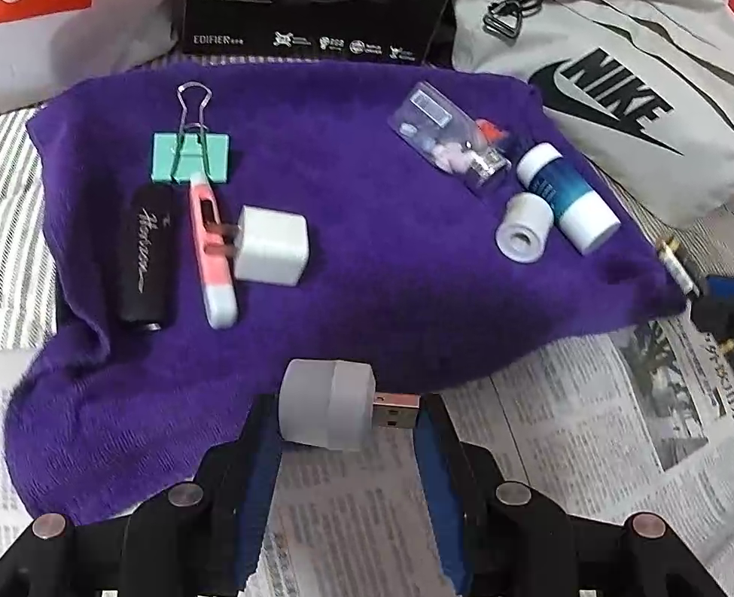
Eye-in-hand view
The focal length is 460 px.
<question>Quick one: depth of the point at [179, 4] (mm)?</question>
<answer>279</answer>
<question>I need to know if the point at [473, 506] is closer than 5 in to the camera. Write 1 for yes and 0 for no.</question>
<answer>1</answer>
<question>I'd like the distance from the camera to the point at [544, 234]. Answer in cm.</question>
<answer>24.8</answer>
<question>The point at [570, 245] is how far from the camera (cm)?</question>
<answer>28.5</answer>
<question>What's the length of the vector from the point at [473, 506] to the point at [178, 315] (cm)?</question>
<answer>15.2</answer>
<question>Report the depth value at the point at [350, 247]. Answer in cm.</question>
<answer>23.2</answer>
